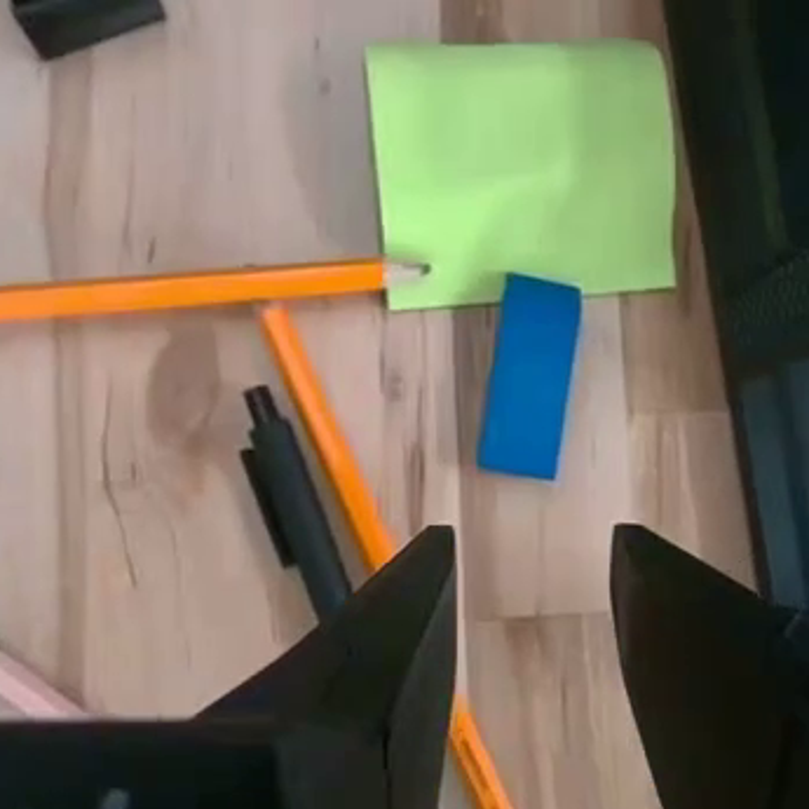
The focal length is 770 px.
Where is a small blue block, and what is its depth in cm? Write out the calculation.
Pixel: (526, 374)
Edge pixels: (516, 477), (545, 280)
Apparent span = √((545 − 516)² + (477 − 280)²) = 199 px
Actual span ≈ 5.0 cm
Distance from the camera = focal length × actual span / apparent span = 770 × 5.0 / 199 = 19.3 cm
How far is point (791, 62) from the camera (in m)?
0.204
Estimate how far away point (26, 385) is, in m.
0.178
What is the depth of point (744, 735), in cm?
6.6
